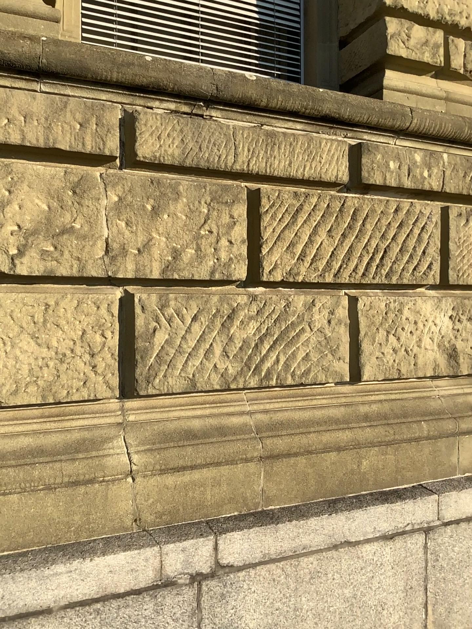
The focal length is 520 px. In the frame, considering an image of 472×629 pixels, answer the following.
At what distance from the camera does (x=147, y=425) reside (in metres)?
2.25

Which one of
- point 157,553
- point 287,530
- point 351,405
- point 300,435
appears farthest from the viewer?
point 351,405

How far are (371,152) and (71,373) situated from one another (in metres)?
1.83

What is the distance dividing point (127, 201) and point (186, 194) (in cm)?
27

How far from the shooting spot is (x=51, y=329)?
82.1 inches

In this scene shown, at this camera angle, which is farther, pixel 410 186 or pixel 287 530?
pixel 410 186

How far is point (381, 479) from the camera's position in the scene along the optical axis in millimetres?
2621

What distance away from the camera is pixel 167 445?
87.9 inches

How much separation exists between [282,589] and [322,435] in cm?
69

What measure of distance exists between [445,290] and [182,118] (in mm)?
1708

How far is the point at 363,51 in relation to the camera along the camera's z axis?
299 cm

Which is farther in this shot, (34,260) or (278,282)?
(278,282)

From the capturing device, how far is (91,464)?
6.81ft

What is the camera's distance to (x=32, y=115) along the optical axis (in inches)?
80.0

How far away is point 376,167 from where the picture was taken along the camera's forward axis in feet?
8.91

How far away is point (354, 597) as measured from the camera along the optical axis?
238cm

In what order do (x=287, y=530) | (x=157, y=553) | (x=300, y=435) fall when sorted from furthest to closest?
(x=300, y=435) > (x=287, y=530) > (x=157, y=553)

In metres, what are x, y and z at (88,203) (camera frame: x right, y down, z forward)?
(-0.60, -0.42, 2.13)

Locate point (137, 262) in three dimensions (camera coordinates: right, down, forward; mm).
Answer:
(-413, -190, 2215)

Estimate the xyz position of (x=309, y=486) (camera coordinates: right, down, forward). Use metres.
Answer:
(0.35, 0.84, 2.45)

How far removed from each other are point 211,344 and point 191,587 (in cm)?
99

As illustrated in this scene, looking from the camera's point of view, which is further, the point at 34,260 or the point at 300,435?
the point at 300,435

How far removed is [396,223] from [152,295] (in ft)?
4.47
